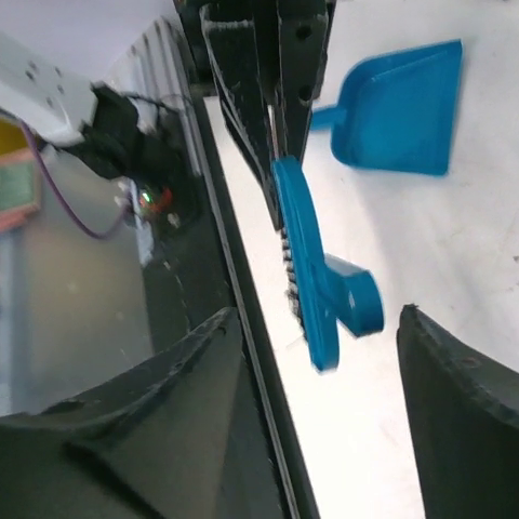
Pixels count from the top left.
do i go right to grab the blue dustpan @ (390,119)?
Yes.

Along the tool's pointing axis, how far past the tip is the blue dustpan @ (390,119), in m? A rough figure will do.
0.30 metres.

